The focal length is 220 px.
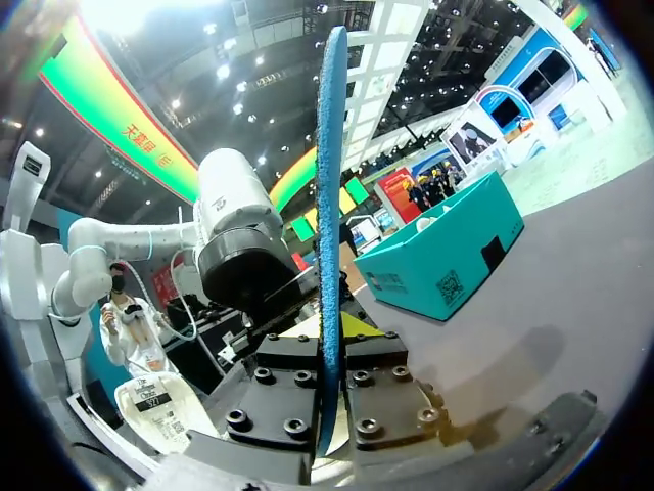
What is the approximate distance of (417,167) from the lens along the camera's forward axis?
285.44 inches

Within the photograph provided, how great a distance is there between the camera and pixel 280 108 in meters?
5.501

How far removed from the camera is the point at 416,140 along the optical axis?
800.8 centimetres

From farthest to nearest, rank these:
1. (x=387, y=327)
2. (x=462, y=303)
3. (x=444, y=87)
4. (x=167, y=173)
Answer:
(x=444, y=87) → (x=167, y=173) → (x=387, y=327) → (x=462, y=303)

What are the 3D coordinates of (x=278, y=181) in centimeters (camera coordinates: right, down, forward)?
(-193.4, -195.1, 757.0)

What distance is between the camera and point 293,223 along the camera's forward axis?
304.24 inches

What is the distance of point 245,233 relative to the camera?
0.153 metres

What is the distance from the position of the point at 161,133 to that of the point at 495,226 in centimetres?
629.9

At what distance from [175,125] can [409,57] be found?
7.266m

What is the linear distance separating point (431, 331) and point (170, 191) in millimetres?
7254

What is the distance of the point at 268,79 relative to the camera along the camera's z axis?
4.466 m

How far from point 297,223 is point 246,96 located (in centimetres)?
462.1

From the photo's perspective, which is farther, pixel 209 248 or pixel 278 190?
pixel 278 190

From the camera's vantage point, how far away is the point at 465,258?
0.297 metres

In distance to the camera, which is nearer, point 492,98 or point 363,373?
point 363,373

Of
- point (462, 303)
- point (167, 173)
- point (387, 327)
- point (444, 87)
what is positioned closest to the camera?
point (462, 303)

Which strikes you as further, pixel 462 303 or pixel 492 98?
pixel 492 98

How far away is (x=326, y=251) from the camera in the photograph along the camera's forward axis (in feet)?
0.250

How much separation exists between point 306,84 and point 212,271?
6.713 metres

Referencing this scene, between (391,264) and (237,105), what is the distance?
6157 millimetres

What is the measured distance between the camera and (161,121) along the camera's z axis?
3.632 metres

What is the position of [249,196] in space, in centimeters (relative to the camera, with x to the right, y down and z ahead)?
(-9.4, -4.4, 23.4)

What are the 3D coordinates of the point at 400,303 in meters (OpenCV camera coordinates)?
(0.147, 0.147, 0.434)
